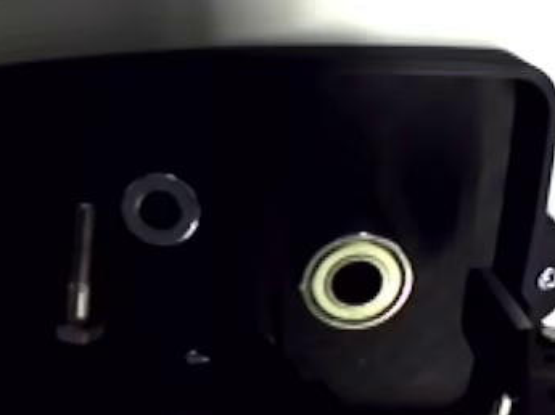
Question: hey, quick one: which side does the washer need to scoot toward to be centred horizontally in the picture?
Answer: Right

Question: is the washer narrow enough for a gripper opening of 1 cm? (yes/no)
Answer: No

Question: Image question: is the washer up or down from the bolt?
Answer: Up

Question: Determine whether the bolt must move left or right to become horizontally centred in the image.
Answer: Right

